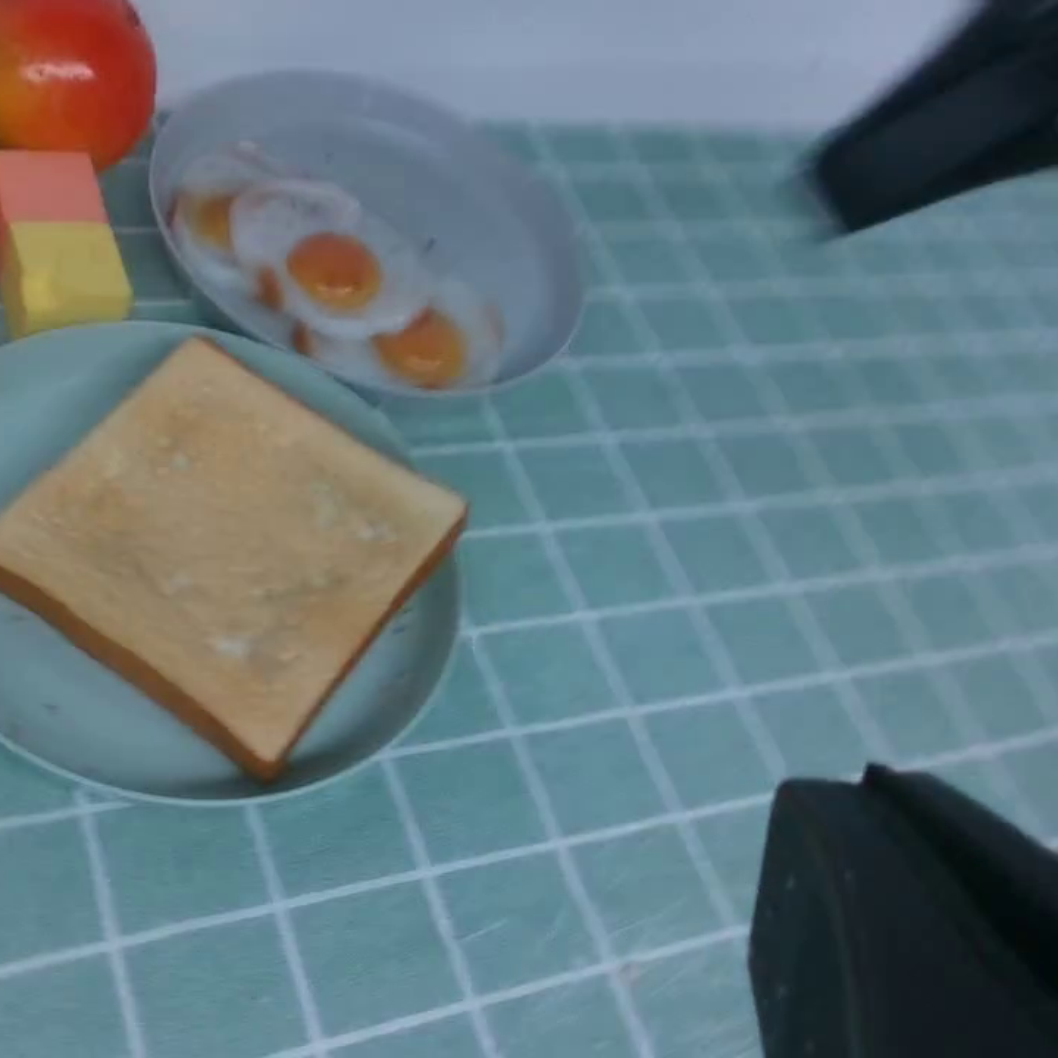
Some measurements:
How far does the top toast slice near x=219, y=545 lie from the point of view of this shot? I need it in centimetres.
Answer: 42.4 cm
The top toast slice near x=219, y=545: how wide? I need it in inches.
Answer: 4.6 in
